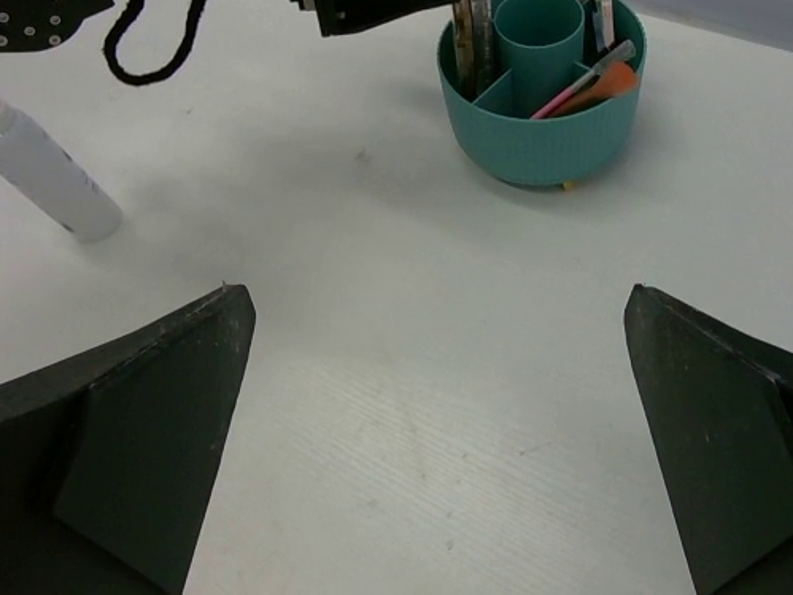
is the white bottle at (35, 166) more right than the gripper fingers no
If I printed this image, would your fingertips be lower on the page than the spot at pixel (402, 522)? No.
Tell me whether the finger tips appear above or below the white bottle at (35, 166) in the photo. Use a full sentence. In the photo, the finger tips are below the white bottle at (35, 166).
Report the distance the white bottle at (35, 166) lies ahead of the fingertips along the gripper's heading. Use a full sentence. Ignoring sideways offset, the white bottle at (35, 166) is ahead of the fingertips along the gripper's pointing direction by 238 millimetres.
